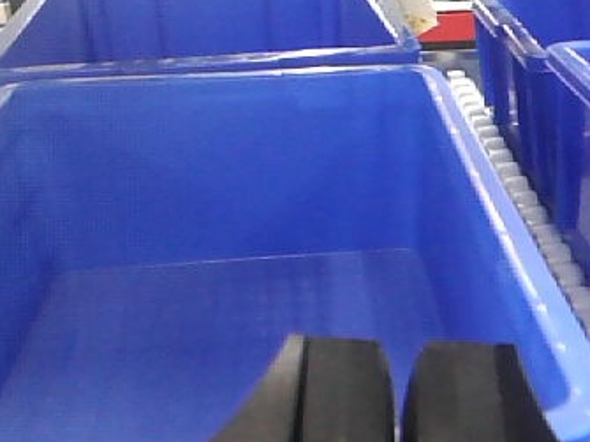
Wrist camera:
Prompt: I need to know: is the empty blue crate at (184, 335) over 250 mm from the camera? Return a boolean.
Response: True

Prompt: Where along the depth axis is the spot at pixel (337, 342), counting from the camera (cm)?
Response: 11.6 cm.

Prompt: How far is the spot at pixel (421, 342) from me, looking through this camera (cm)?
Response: 57.9 cm.

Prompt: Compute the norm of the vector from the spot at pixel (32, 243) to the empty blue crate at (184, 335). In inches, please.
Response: 5.2 in.

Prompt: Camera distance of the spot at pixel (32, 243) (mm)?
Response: 653 mm.

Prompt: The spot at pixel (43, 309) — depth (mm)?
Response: 661 mm.

